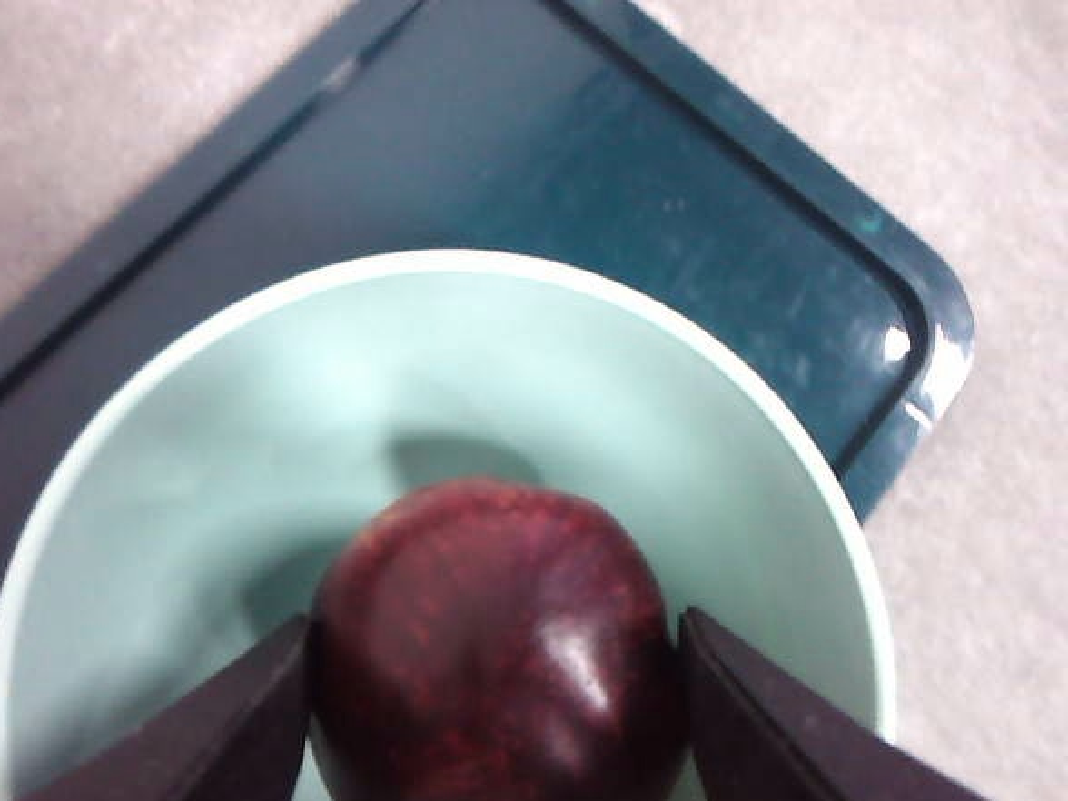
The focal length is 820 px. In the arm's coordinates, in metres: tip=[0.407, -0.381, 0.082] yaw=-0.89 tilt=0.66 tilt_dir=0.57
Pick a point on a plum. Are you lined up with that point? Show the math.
Plum: at (496, 700)
Where the gripper would land if it went straight down: (507, 635)
Offset right in the image ≈ -0.003 m
Offset up in the image ≈ -0.010 m
Image right, in the arm's axes = (cos(yaw), sin(yaw)) = (cos(-0.89), sin(-0.89)) = (0.629, -0.777)
Image up, in the arm's axes = (-sin(yaw), cos(yaw)) = (0.777, 0.629)
Move = offset right × image right + offset up × image up = -0.003 × (0.629, -0.777) + (-0.010) × (0.777, 0.629) = (-0.010, -0.004) m
Goal = tip + move = (0.407, -0.381) + (-0.010, -0.004) = (0.397, -0.385) m
Distance to move = √((-0.010)² + (-0.004)²) = 0.011 m
Lined up (within 0.02 m)? 0.011 < 0.02, so yes
